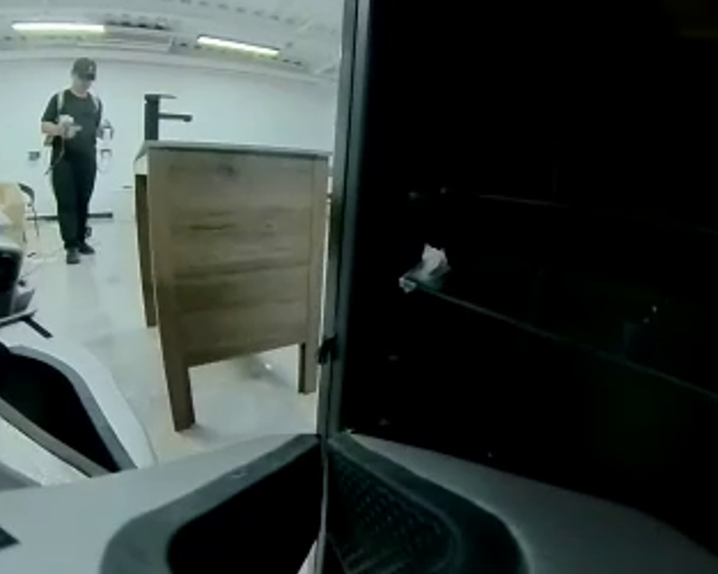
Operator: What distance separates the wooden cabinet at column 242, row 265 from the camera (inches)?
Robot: 33.1 inches.
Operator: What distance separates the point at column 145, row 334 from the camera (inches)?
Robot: 51.3 inches.
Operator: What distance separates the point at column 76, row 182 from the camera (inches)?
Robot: 87.4 inches.
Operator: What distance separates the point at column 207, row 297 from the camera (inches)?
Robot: 31.6 inches.
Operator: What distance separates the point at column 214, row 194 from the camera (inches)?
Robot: 29.3 inches.
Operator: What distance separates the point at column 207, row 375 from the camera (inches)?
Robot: 43.5 inches.
